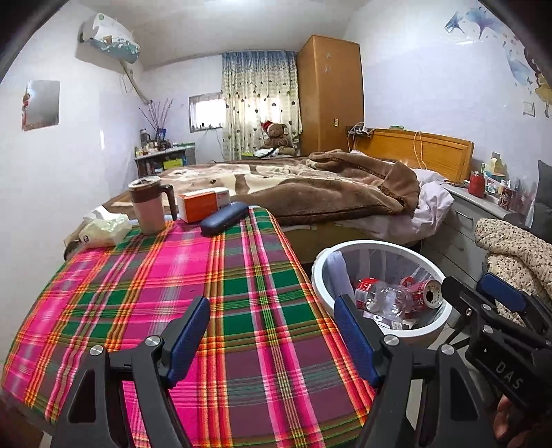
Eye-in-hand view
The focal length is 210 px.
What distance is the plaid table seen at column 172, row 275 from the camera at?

Roughly 0.33 meters.

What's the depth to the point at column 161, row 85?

Roughly 2.01 meters.

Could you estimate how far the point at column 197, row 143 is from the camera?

Roughly 2.53 meters.

